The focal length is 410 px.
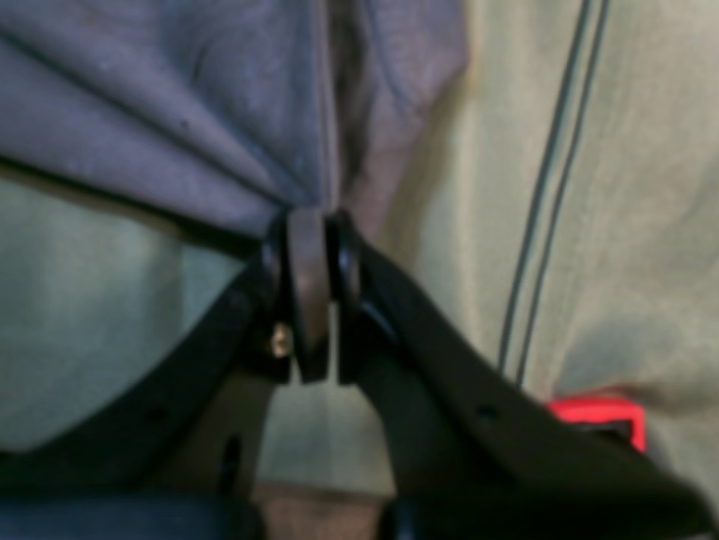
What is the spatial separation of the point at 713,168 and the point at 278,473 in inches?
7.09

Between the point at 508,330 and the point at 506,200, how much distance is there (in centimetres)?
4.3

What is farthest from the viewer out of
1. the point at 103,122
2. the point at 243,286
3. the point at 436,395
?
the point at 103,122

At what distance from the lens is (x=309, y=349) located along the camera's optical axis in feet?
0.298

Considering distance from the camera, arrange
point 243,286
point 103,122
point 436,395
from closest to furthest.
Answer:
point 436,395 < point 243,286 < point 103,122

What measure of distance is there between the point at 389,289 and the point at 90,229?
0.366 ft

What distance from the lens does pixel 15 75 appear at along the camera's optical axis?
0.380 feet

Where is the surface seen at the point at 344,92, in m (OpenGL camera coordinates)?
(-0.005, 0.051, -0.119)

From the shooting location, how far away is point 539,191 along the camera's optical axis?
0.459ft

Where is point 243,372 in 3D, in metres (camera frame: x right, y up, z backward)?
(-0.021, -0.018, -0.071)

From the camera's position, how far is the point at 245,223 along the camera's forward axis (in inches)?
4.72

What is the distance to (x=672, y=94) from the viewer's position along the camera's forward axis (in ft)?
0.464

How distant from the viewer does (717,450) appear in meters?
0.151

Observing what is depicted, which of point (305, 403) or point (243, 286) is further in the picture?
point (305, 403)

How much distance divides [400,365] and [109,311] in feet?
0.369

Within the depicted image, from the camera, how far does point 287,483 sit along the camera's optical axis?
5.75 inches

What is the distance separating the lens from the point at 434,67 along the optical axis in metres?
0.121

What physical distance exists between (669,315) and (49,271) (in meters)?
0.211

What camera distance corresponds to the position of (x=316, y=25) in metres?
0.114

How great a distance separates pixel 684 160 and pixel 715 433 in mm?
94

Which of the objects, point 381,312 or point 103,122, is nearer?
point 381,312

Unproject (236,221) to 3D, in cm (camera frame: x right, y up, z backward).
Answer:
(-3.7, 1.4, -12.0)

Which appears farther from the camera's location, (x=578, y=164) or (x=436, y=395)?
(x=578, y=164)
